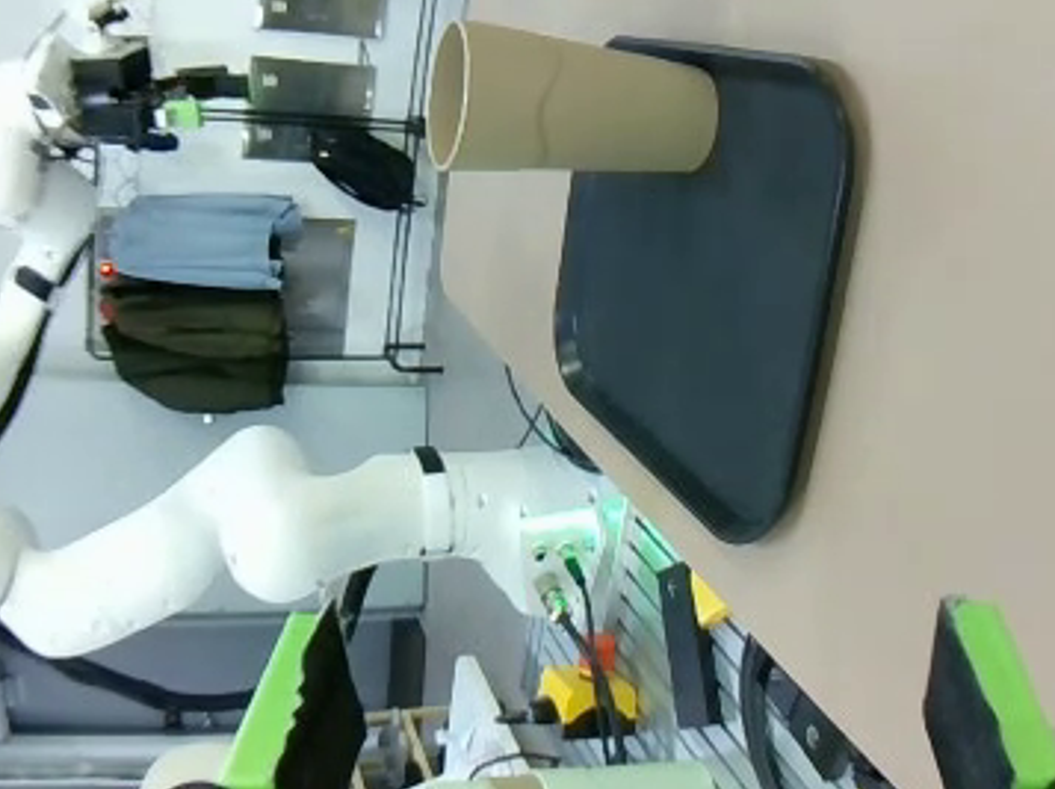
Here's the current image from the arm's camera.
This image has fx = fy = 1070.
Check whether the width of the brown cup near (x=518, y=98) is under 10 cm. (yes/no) Yes
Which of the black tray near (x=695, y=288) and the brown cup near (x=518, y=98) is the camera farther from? Of the black tray near (x=695, y=288) and the brown cup near (x=518, y=98), the camera is farther from the black tray.
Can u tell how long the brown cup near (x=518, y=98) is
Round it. Tip to tip, the brown cup near (x=518, y=98) measures about 17 cm.
